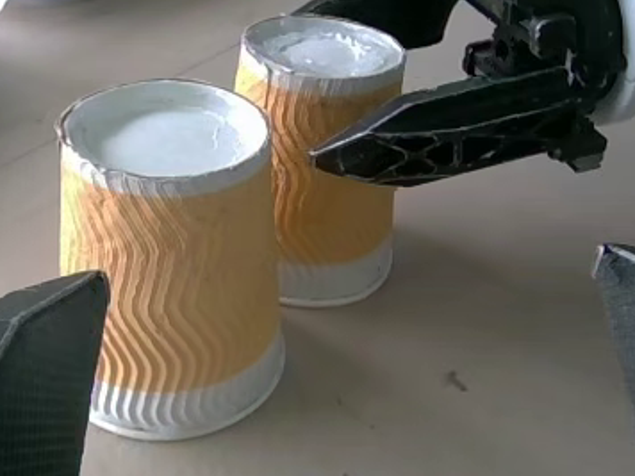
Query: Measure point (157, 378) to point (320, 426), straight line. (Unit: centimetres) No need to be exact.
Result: Around 5 centimeters, point to point.
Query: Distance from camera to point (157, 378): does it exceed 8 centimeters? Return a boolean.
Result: True
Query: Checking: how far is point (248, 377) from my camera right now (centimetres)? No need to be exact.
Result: Approximately 22 centimeters.
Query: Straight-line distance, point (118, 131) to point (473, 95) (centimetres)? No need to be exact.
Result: Approximately 10 centimeters.
